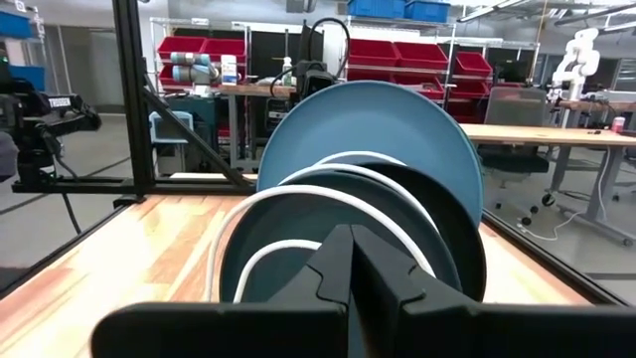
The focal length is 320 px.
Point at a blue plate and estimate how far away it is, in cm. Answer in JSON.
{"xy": [372, 115], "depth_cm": 37.3}
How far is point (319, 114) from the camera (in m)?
0.391
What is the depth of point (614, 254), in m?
2.231
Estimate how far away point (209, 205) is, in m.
0.678
